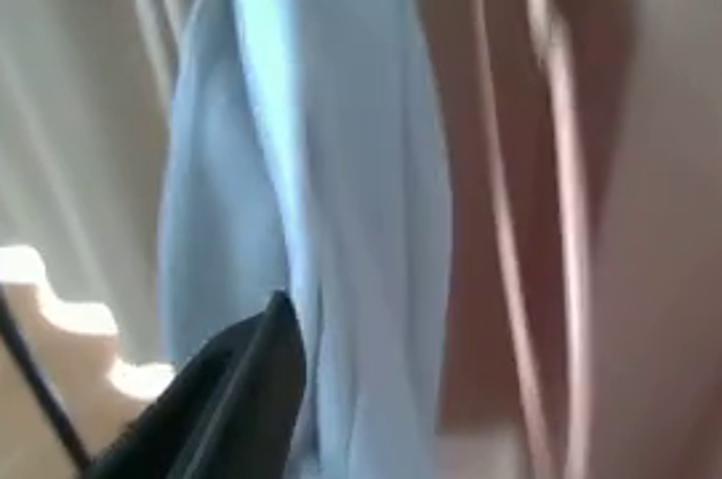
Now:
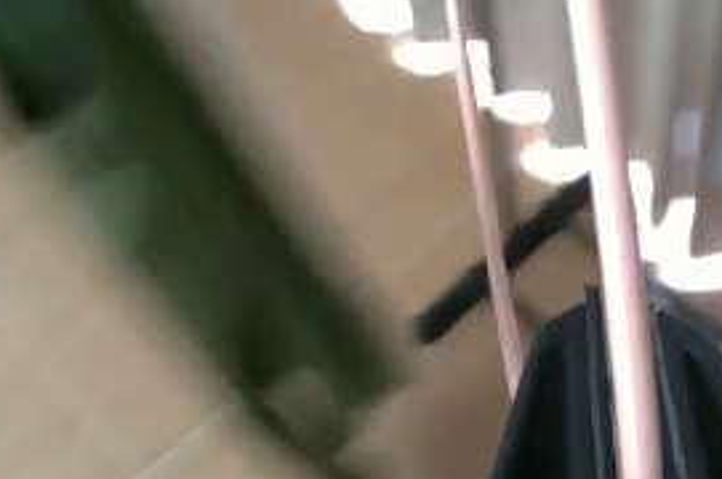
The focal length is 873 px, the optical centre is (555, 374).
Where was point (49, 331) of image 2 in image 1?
out of view
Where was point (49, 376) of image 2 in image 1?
out of view
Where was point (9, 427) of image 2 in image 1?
out of view
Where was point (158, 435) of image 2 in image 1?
out of view
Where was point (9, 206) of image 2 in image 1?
out of view
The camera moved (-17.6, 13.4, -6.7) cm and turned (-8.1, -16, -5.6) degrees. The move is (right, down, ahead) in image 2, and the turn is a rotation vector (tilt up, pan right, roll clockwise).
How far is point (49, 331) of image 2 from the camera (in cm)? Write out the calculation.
Same point in image 1: out of view, so can't triangulate
Depth: about 127.9 cm
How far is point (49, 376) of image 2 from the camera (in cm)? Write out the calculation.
Same point in image 1: out of view, so can't triangulate
Depth: about 124.4 cm
